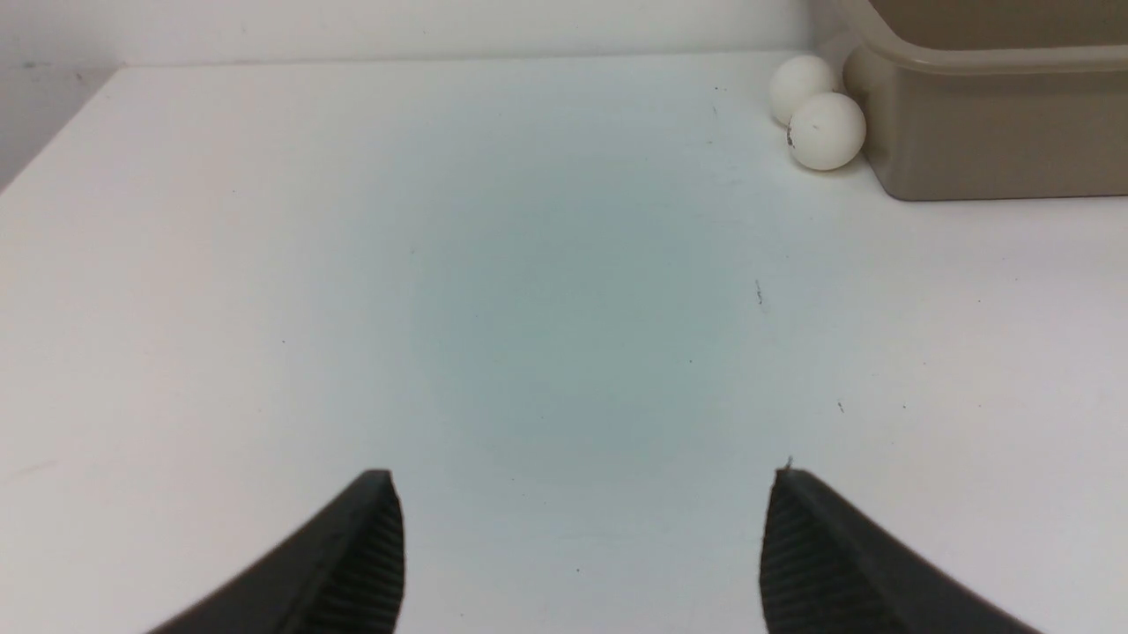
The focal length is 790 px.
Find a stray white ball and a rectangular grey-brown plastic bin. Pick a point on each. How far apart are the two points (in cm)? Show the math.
Stray white ball: at (828, 120), depth ≈ 40.7 cm
Rectangular grey-brown plastic bin: at (984, 77), depth ≈ 33.7 cm
Offset in the image plane ≈ 4.2 cm
Depth offset = 40.7 − 33.7 = 7.0 cm
Straight-line distance = √(offset in the image plane² + depth offset²) = √(4.2² + 7.0²) = 8.2 cm
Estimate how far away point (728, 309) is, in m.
0.350
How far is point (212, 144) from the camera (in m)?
0.462
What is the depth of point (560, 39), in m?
0.542
